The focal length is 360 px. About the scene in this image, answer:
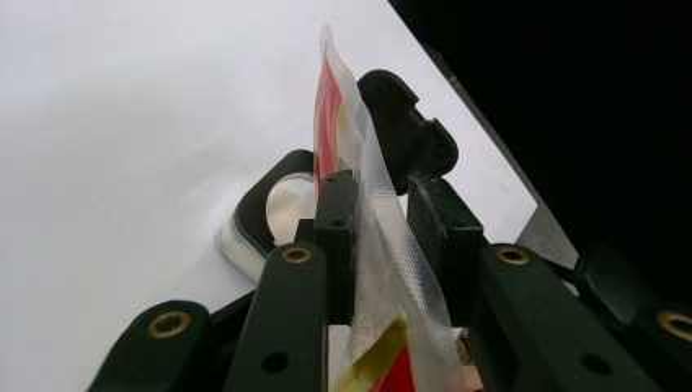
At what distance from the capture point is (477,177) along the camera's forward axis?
43.7 centimetres

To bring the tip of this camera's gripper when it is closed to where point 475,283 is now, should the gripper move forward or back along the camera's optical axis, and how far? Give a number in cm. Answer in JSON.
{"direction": "back", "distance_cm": 3.1}

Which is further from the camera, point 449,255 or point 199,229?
point 199,229

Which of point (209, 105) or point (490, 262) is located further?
point (209, 105)

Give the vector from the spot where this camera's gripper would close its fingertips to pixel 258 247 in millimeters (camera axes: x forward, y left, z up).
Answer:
(100, 62, -29)

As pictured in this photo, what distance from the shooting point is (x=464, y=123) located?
1.497 ft

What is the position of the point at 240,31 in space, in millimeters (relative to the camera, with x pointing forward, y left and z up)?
(340, 102, 158)

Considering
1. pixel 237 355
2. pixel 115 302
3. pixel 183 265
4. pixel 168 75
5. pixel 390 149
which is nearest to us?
pixel 237 355

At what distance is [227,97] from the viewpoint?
0.314 metres

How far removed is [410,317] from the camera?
0.242ft

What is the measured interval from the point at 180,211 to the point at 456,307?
0.239 meters

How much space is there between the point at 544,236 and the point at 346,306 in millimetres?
1588

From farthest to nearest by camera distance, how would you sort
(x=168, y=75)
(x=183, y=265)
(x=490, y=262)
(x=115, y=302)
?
(x=168, y=75)
(x=183, y=265)
(x=115, y=302)
(x=490, y=262)

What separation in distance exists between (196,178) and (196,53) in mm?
118

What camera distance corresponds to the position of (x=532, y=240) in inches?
57.30

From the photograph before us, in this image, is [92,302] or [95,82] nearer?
[92,302]

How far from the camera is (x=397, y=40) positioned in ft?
1.460

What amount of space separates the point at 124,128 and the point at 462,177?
347 mm

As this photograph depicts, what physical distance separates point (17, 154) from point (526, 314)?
0.302m

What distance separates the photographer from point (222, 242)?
255 millimetres

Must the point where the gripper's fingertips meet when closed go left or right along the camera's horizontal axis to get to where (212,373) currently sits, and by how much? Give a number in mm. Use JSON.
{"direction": "left", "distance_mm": 33}

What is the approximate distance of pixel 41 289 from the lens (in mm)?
216

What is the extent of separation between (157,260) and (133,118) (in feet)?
0.366

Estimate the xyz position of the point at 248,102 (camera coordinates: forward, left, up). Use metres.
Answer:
(0.322, 0.089, 0.086)

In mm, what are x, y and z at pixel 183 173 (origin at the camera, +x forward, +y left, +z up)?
(277, 127, 17)

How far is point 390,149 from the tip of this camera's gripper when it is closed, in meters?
0.101

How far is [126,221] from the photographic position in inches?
9.77
